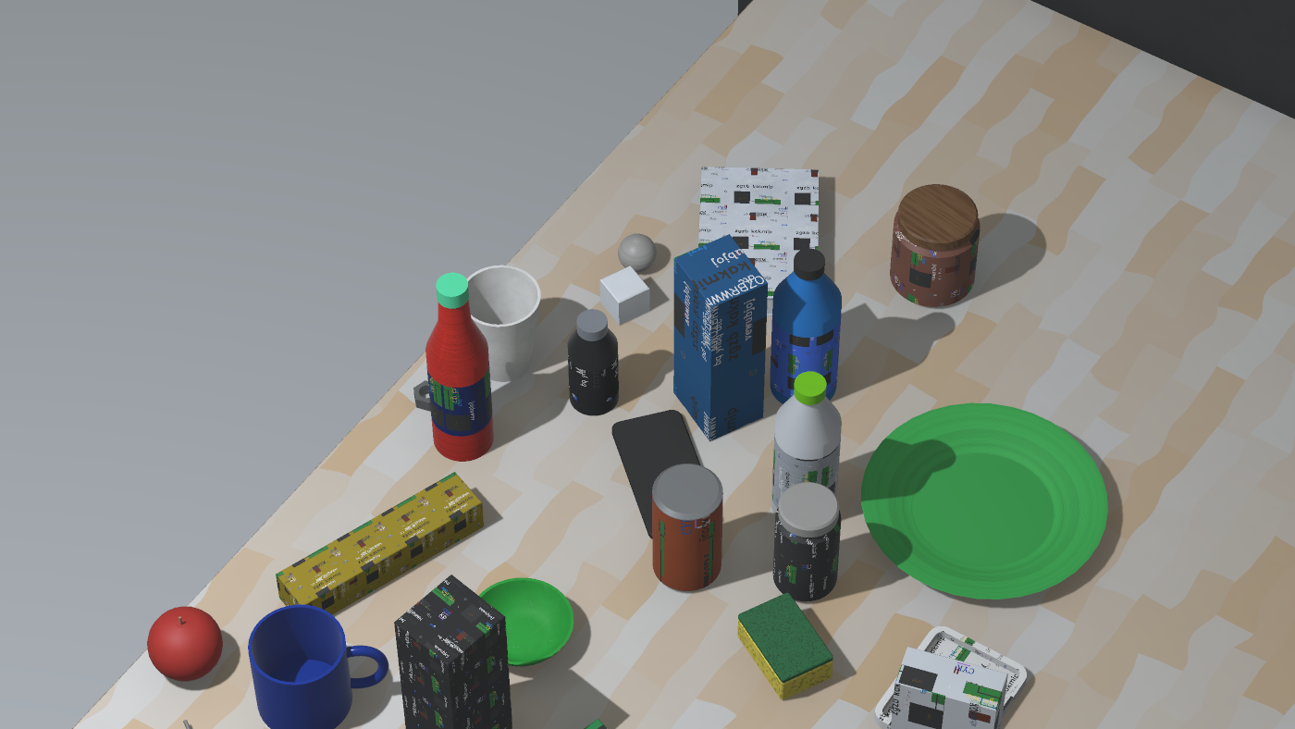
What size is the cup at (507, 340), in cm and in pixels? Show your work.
Actual span ≈ 11.5 cm
Edges: (502, 266), (511, 380)
Span in pixels = √((511 - 502)² + (380 - 266)²) = 114 px
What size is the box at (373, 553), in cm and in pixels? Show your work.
Actual span ≈ 21.1 cm
Edges: (285, 604), (476, 495)
Span in pixels = √((476 - 285)² + (604 - 495)²) = 220 px
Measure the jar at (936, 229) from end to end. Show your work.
Actual span ≈ 12.5 cm
Edges: (928, 306), (941, 184)
Span in pixels = √((941 - 928)² + (306 - 184)²) = 123 px
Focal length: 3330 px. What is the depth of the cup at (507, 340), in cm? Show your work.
Depth = focal length · actual span / span in pixels = 3330 · 11.5 / 114 = 335.9 cm
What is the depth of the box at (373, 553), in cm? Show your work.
Depth = focal length · actual span / span in pixels = 3330 · 21.1 / 220 = 319.4 cm
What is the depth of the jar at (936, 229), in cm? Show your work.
Depth = focal length · actual span / span in pixels = 3330 · 12.5 / 123 = 338.4 cm
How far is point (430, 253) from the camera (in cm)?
454.8
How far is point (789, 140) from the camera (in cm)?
354.6
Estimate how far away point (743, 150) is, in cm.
353.7
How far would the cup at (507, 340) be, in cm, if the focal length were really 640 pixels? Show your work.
Depth = focal length · actual span / span in pixels = 640 · 11.5 / 114 = 64.6 cm
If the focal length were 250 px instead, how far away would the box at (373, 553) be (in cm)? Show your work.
Depth = focal length · actual span / span in pixels = 250 · 21.1 / 220 = 24.0 cm
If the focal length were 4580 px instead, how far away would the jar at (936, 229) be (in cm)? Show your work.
Depth = focal length · actual span / span in pixels = 4580 · 12.5 / 123 = 465.4 cm
